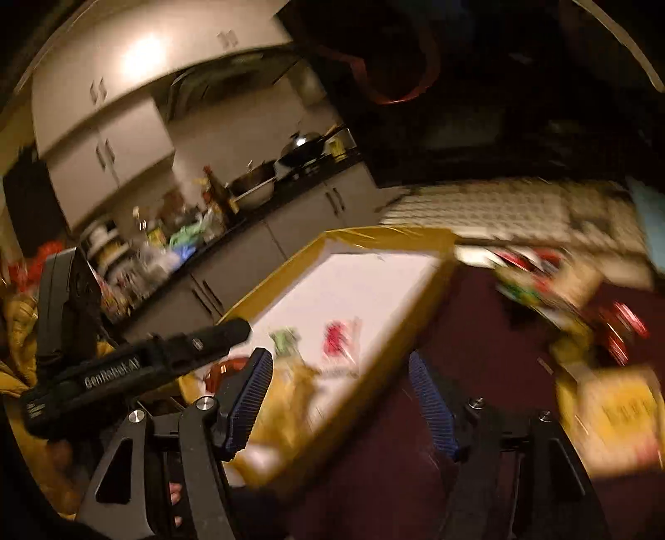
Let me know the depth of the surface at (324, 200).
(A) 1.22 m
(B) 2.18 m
A
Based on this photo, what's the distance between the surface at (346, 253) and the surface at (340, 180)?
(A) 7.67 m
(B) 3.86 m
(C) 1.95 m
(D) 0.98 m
D
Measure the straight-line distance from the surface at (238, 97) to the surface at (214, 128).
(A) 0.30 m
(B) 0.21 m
A
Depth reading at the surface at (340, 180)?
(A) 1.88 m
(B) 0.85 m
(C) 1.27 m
C
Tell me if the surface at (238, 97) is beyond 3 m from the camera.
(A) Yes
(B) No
B
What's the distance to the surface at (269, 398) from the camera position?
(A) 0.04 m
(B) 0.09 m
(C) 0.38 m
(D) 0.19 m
D
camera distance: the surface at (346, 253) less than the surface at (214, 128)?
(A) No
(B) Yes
B
